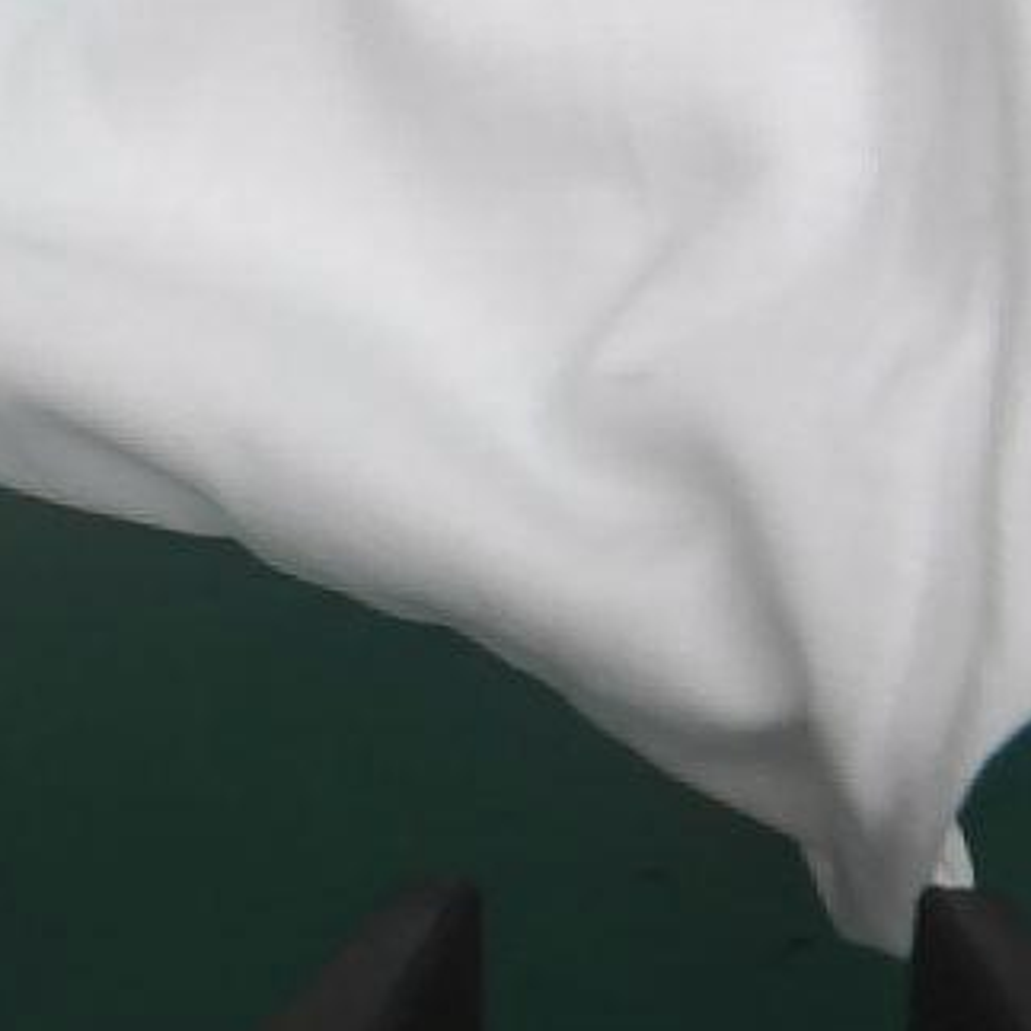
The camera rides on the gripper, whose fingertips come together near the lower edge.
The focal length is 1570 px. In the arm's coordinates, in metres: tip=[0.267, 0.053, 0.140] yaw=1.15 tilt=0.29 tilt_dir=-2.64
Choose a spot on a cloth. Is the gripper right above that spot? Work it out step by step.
Cloth: at (738, 304)
Going straight down, the gripper lands at: (793, 802)
Offset right in the picture ≈ -0.008 m
Offset up in the picture ≈ 0.052 m
Picture right, in the arm's axes = (cos(yaw), sin(yaw)) = (cos(1.15), sin(1.15)) = (0.408, 0.913)
Picture up, in the arm's axes = (-sin(yaw), cos(yaw)) = (-0.913, 0.408)
Move = offset right × picture right + offset up × picture up = -0.008 × (0.408, 0.913) + 0.052 × (-0.913, 0.408) = (-0.051, 0.014) m
New position = tip + move = (0.267, 0.053) + (-0.051, 0.014) = (0.216, 0.067) m
Length of the move = √((-0.051)² + 0.014²) = 0.053 m
Lined up (within 0.02 m)? 0.053 ≥ 0.02, so no
